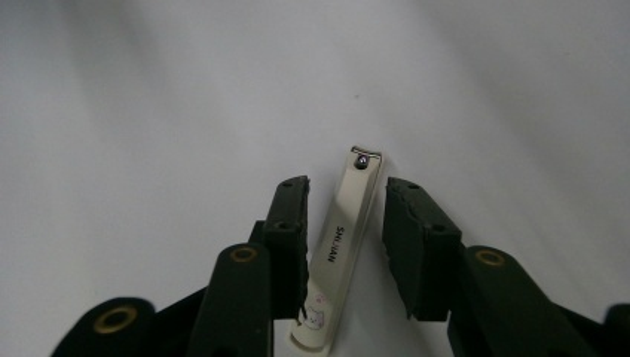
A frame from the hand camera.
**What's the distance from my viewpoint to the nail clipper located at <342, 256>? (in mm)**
Seen from the camera, the nail clipper located at <342, 256> lies at a depth of 106 mm.

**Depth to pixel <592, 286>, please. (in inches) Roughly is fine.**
Pixel <592, 286> is at a depth of 4 in.

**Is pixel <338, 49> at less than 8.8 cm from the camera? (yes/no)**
No

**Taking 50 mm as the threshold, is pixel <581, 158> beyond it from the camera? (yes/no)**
Yes

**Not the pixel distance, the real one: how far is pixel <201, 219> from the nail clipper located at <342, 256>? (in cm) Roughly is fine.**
Between pixel <201, 219> and the nail clipper located at <342, 256>, the distance is 6 cm.

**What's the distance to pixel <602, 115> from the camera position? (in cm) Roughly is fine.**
Looking through the camera, pixel <602, 115> is about 12 cm away.

